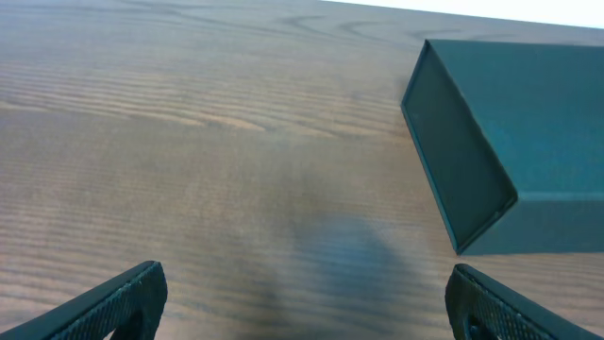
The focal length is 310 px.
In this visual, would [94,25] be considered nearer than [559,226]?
No

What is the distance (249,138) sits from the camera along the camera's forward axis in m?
0.302

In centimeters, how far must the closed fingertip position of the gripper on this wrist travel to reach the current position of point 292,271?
12.9

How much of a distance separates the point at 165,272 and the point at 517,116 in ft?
0.901

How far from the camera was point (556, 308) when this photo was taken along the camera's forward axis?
216 mm

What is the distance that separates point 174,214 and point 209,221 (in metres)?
0.028

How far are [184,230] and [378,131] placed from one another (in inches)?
8.31

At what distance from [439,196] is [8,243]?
1.081 ft

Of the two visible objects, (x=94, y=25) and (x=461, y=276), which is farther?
(x=94, y=25)

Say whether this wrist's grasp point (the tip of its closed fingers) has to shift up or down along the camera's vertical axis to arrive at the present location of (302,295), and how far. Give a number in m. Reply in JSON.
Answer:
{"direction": "down", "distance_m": 0.051}

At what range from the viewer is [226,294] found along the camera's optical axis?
0.205m

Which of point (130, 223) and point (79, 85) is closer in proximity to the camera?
point (130, 223)

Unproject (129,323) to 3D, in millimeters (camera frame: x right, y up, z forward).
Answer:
(-47, -41, 81)

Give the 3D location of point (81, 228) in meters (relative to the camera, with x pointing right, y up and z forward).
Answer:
(-0.166, -0.043, 0.227)

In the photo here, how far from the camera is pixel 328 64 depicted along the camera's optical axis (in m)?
0.401

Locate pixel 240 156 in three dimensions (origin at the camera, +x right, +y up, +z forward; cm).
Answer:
(-5.9, 1.3, 28.5)

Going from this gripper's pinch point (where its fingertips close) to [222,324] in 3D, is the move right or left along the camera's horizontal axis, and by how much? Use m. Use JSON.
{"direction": "left", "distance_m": 0.051}

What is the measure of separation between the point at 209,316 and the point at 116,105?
0.244 m

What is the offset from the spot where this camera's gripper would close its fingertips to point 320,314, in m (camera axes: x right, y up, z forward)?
(0.012, -0.061, 0.106)

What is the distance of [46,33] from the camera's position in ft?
1.308

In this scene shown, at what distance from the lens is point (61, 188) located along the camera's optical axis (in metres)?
0.248

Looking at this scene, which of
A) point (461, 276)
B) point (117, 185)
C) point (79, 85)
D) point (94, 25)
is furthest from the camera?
point (94, 25)

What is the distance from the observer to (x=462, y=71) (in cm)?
25.7

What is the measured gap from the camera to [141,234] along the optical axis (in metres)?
0.227

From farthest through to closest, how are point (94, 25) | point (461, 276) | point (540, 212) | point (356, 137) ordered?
point (94, 25) > point (356, 137) > point (540, 212) > point (461, 276)

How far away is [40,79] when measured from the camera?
1.100ft

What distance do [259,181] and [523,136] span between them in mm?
202
